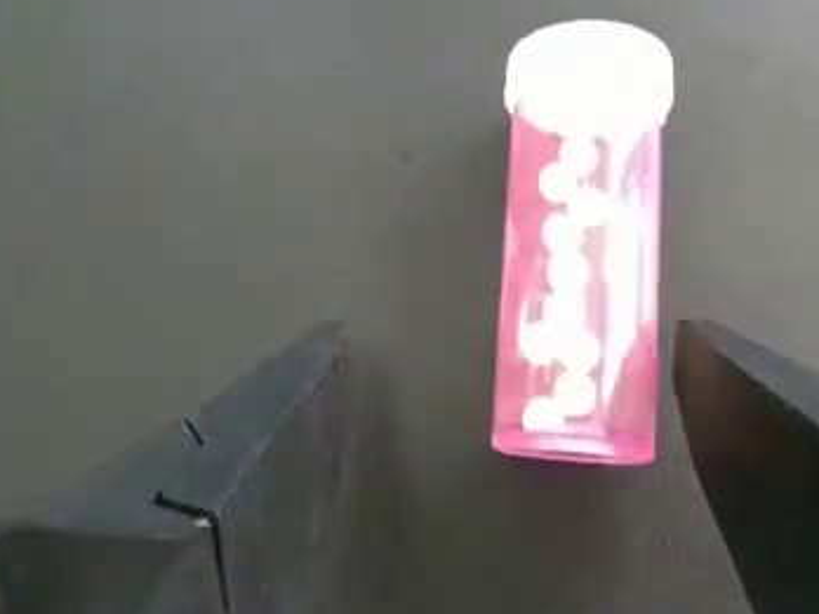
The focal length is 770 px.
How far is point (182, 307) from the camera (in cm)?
12.5
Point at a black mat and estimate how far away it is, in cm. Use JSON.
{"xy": [20, 92], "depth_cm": 14.0}
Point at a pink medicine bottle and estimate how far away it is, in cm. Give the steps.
Pixel: (580, 259)
Edge pixels: (575, 458), (590, 19)
Span in pixels = sqrt((590 - 575)^2 + (458 - 19)^2) = 439 px
Real span ≈ 6.4 cm
Depth = focal length * real span / span in pixels = 770 * 6.4 / 439 = 11.2 cm
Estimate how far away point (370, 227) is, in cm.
13.0
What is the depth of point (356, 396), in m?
0.119
